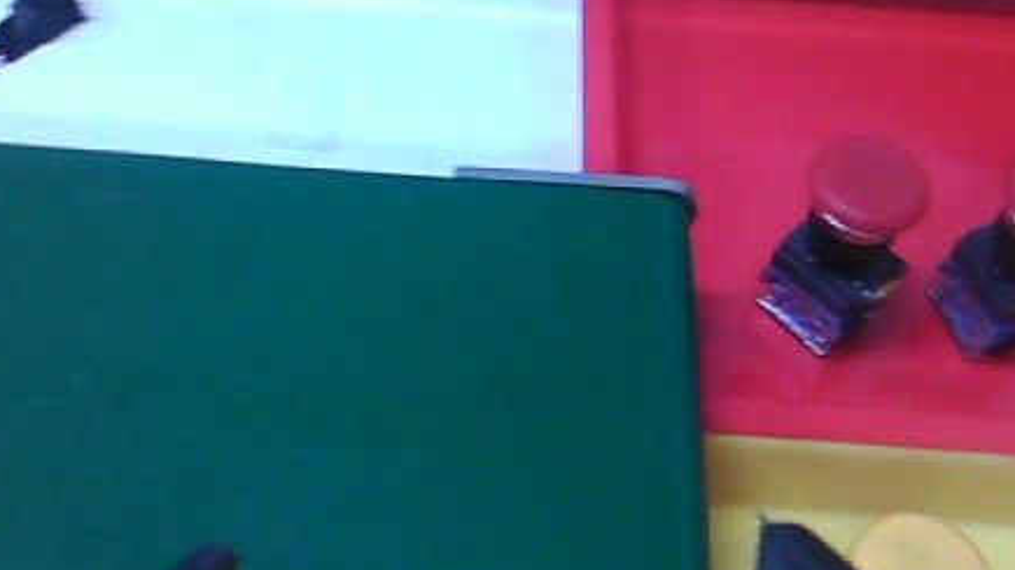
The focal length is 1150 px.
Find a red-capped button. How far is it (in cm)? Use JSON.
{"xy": [871, 190], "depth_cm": 36.4}
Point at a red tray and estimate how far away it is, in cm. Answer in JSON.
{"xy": [752, 38], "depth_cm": 50.6}
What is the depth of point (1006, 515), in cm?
38.5
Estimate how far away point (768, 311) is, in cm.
42.6
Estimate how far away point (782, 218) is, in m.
0.45
